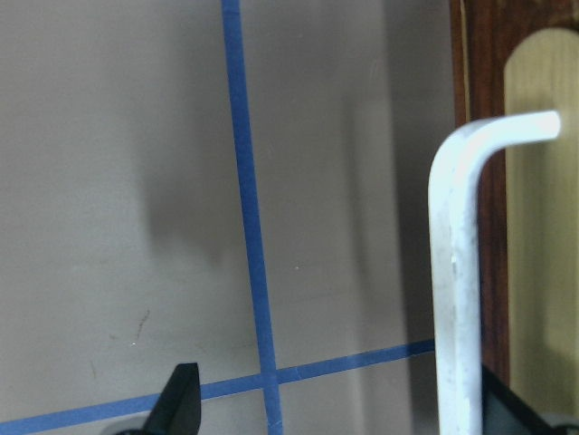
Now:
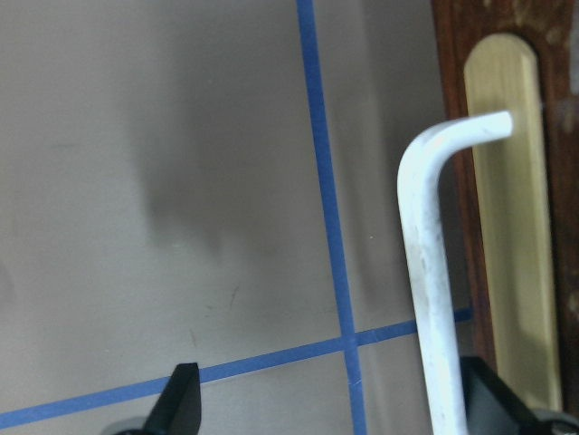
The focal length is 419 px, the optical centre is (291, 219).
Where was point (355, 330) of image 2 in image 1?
[277, 366]
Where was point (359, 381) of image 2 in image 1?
[280, 422]
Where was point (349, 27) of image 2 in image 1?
[280, 46]
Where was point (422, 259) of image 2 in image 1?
moved
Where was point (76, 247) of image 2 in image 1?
out of view
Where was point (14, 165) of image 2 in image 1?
out of view
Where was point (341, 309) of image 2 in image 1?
[262, 344]
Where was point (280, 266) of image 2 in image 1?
[196, 296]
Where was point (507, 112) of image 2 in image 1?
moved
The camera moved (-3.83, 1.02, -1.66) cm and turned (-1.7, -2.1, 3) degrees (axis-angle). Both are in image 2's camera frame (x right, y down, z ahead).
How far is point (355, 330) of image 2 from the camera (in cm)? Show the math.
Same point in image 1: (277, 366)
Lens distortion: small
Without the rotation = (277, 366) rotated by (1.7, 2.1, -3) degrees = (300, 352)
Disparity in x = 300 - 355 = -55 px
Pixels from centre = 300 - 291 = 9 px
Depth = (focal length * move right - pixels from centre * move ahead) / disparity = (419 * (-3.83) - 9 * (-1.66)) / (-55) = (-1604.77 - (-14.94)) / (-55) = -1589.83 / (-55) = 28.9 cm
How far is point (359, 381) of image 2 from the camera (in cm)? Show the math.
Same point in image 1: (280, 422)
Lens distortion: small
Without the rotation = (280, 422) rotated by (1.7, 2.1, -3) degrees = (306, 407)
Disparity in x = 306 - 359 = -53 px
Pixels from centre = 306 - 291 = 15 px
Depth = (focal length * move right - pixels from centre * move ahead) / disparity = (419 * (-3.83) - 15 * (-1.66)) / (-53) = (-1604.77 - (-24.9)) / (-53) = -1579.87 / (-53) = 29.8 cm
